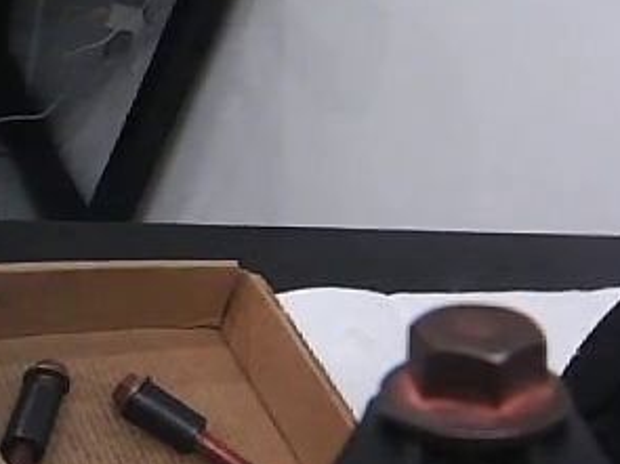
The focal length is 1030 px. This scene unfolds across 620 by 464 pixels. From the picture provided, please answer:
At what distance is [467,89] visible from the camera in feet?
3.408

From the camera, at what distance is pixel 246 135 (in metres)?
1.385

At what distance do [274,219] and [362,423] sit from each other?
121.4 cm

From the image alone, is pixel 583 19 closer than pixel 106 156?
Yes

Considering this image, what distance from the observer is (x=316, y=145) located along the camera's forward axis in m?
1.255

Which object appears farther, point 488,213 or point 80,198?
point 80,198

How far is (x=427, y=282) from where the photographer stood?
704mm

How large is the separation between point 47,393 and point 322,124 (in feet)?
2.637

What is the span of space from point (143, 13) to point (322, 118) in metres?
0.428

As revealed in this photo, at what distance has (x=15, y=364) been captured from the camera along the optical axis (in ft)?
1.667

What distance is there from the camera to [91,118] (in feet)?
5.536

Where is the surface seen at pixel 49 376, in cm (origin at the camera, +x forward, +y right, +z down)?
(48.4, -11.3, 6.3)

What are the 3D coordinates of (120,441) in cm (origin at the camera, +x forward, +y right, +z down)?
(49.3, -8.4, 9.5)

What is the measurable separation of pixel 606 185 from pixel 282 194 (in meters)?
0.506

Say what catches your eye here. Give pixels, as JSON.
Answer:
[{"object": "bolt", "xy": [486, 357]}]

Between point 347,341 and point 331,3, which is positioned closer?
point 347,341

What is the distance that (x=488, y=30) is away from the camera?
1012 mm

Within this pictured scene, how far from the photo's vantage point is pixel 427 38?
42.88 inches
